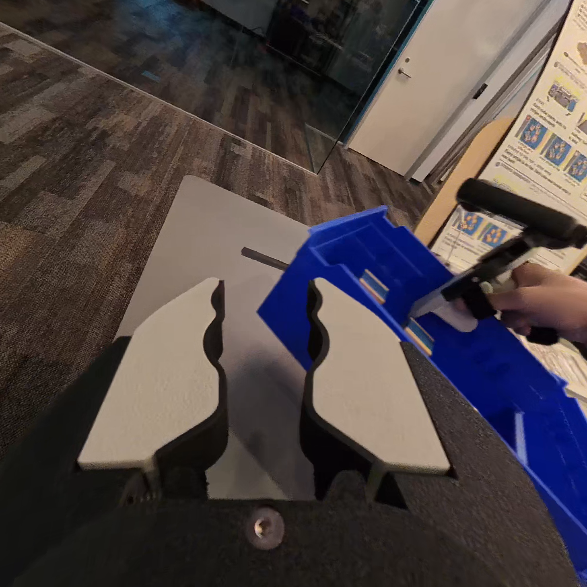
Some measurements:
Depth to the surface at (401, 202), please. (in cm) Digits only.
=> 370.1
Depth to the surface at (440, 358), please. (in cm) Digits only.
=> 41.5
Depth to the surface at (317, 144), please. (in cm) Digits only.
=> 365.2
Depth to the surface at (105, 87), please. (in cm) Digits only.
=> 220.0
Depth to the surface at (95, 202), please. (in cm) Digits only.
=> 144.1
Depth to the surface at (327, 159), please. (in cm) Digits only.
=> 342.9
